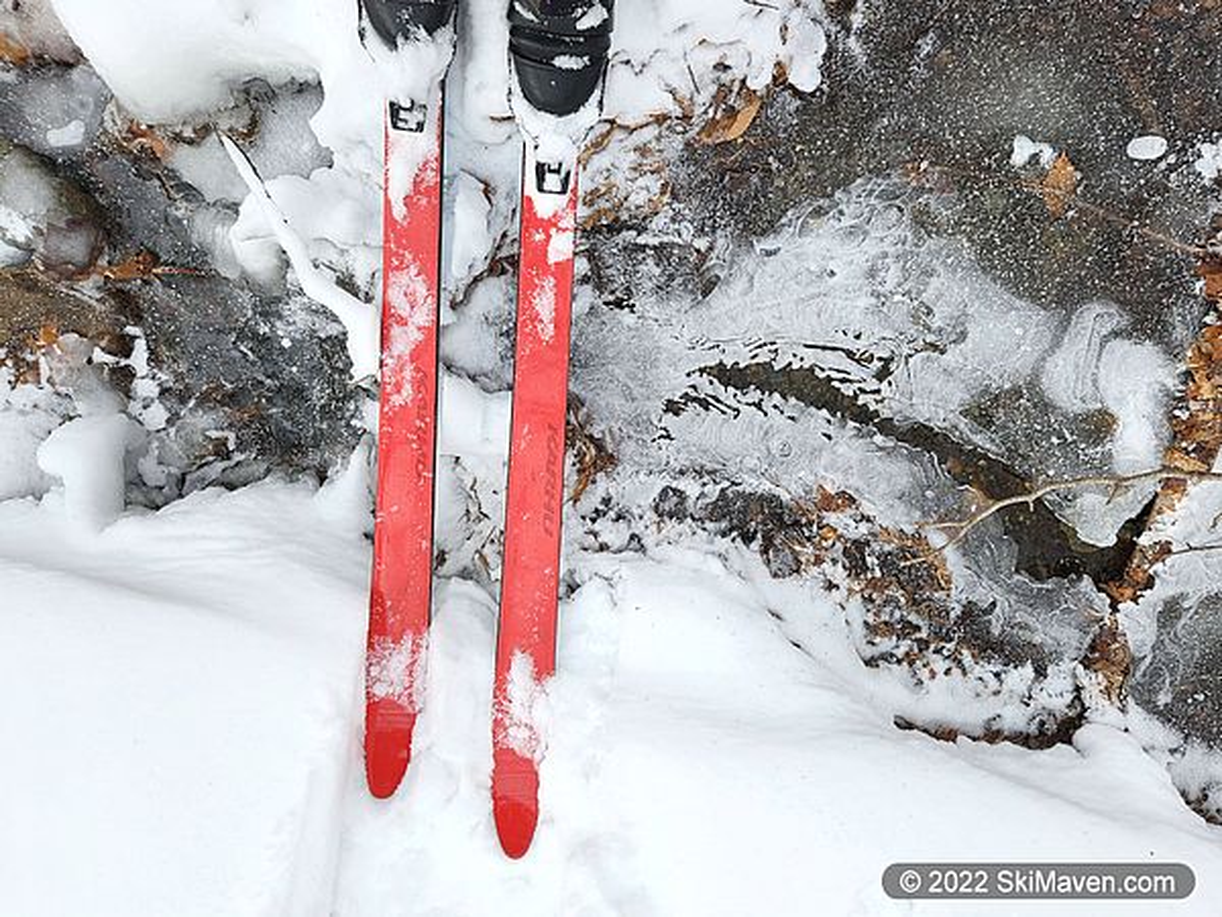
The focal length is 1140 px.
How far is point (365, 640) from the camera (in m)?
1.226
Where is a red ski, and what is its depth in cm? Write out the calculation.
Pixel: (402, 449)
Edges: (383, 797), (438, 88)
Span in the image = sqrt((438 - 383)^2 + (797 - 88)^2) = 711 px
Real span: about 76.0 cm
Depth = focal length * real span / span in the image = 1140 * 76.0 / 711 = 121.9 cm
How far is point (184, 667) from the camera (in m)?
1.152
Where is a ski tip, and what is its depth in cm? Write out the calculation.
Pixel: (516, 801)
Edges: (510, 750), (518, 858)
Span in the image = sqrt((518 - 510)^2 + (858 - 750)^2) = 108 px
Real span: about 11.5 cm
Depth = focal length * real span / span in the image = 1140 * 11.5 / 108 = 121.4 cm
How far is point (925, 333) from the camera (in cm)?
129.2
